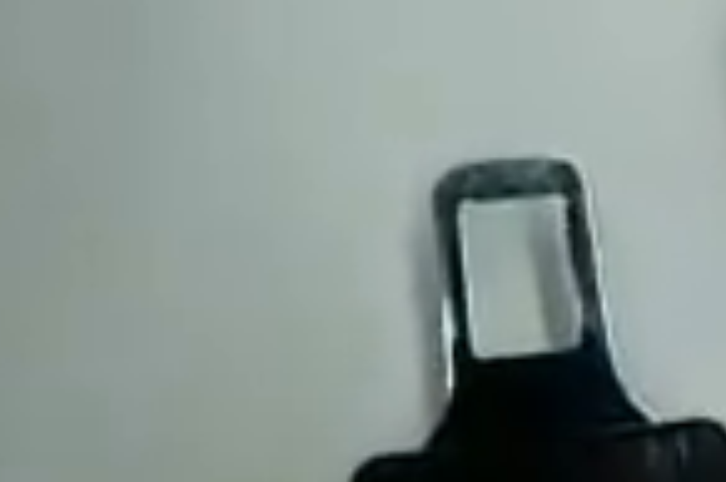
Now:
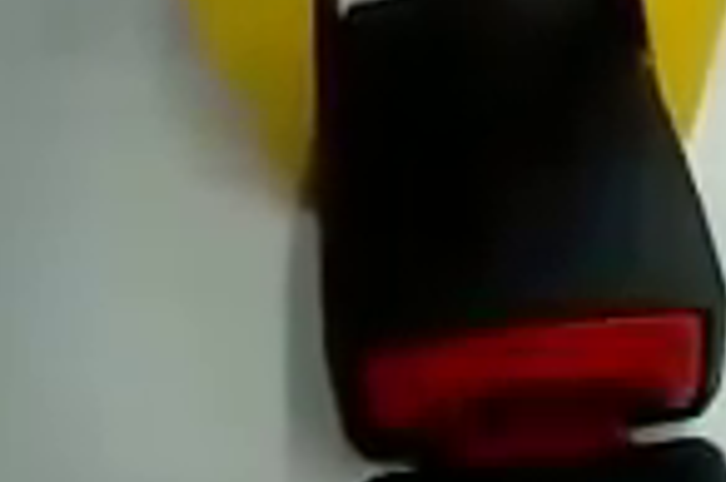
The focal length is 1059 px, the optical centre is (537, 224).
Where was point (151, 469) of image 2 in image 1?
out of view
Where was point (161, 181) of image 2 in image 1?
out of view
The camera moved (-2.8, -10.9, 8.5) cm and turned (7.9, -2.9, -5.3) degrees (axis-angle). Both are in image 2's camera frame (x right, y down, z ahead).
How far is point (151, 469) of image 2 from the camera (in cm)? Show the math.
Match in image 1: out of view, so can't triangulate
Estimated depth ~ 14.8 cm
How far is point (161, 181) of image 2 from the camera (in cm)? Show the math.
Match in image 1: out of view, so can't triangulate
Estimated depth ~ 17.9 cm
